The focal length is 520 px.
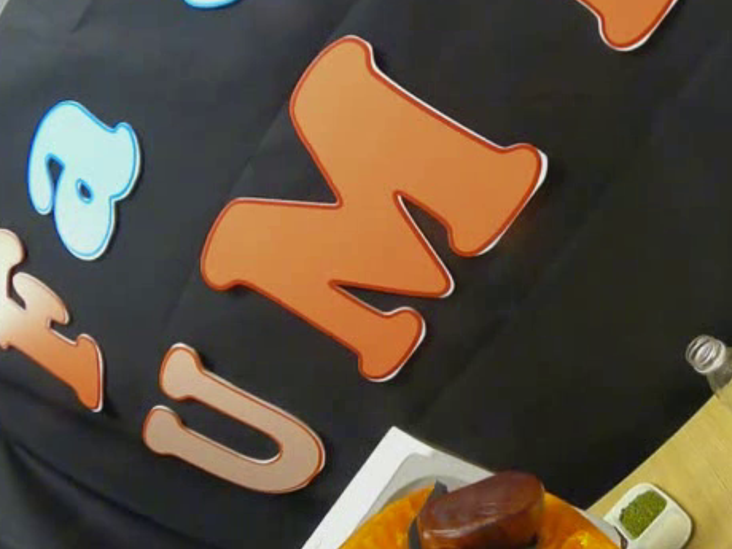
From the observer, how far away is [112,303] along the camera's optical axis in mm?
678

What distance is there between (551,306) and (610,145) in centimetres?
21.9

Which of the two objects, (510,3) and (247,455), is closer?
(510,3)

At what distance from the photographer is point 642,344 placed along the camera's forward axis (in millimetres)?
549

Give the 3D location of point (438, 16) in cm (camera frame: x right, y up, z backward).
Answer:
(6.6, 31.3, -47.7)

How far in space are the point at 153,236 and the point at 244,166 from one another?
0.171 m

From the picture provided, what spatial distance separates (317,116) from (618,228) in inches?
14.32

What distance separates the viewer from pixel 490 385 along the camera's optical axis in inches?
23.88

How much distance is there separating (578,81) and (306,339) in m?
0.469

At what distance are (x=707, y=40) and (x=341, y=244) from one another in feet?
1.650

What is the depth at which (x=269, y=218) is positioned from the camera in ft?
1.920

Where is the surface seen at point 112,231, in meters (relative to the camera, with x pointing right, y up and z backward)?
(-0.354, 0.062, -0.639)

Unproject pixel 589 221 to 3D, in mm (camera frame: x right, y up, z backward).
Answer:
(244, 65, -516)

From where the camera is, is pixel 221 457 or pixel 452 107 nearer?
pixel 452 107

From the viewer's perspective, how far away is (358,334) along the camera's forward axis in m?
0.615

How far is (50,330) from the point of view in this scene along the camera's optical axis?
71.9 cm

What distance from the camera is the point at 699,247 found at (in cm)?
49.6

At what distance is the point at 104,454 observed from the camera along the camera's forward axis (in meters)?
0.739

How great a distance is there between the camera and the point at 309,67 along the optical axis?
20.45 inches

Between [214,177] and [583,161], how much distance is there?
1.395ft
